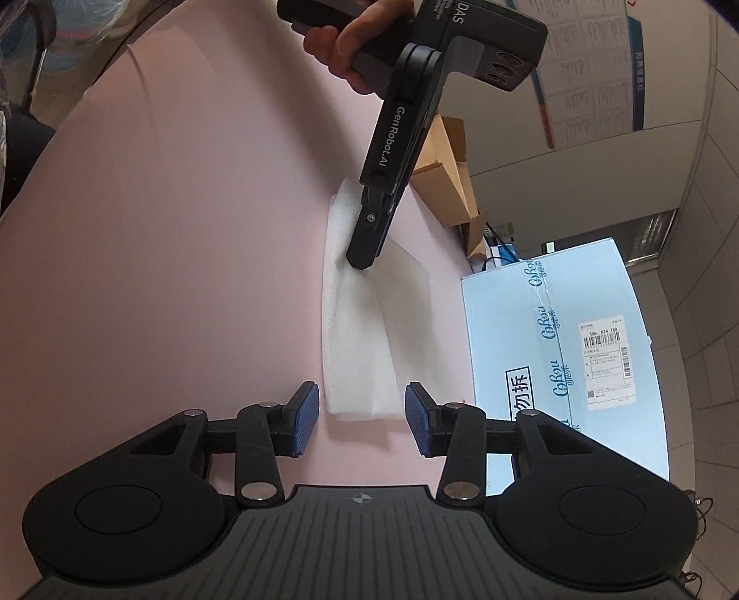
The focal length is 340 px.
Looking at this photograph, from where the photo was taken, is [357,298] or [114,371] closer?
[114,371]

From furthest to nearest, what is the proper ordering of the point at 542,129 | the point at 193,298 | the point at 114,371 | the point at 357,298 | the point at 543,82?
the point at 542,129 → the point at 543,82 → the point at 357,298 → the point at 193,298 → the point at 114,371

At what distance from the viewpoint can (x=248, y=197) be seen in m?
0.16

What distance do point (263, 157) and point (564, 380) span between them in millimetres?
459

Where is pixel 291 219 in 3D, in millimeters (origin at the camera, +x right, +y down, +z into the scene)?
(-39, -52, 192)

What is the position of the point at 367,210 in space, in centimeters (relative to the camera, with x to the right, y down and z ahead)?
(0.6, -6.1, 20.6)

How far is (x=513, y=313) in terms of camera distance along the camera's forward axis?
0.50 m

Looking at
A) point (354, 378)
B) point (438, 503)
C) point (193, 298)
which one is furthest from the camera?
point (354, 378)

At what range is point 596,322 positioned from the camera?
41.8 centimetres

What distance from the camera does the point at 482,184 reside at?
2228mm

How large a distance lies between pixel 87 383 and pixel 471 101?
2.03 m

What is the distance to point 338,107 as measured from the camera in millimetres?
293

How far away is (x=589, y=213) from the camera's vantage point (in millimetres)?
2423

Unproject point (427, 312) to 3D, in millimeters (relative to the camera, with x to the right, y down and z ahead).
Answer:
(73, 3, 359)

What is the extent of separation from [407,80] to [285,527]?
18.0 cm

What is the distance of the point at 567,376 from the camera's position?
417 millimetres

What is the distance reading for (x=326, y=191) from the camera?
0.774ft

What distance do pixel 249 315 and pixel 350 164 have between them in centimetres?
19.3

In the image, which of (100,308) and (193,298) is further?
(193,298)

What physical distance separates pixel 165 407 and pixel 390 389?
0.558 ft

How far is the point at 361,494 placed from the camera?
0.178 feet

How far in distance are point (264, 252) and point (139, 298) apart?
0.07 m
